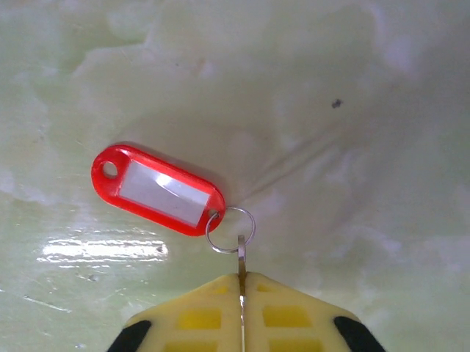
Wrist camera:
sideways offset of the red-tagged key near (158, 191) from fingertips	Left 3 centimetres.
end effector to the red-tagged key near (158, 191) axial	2 centimetres.
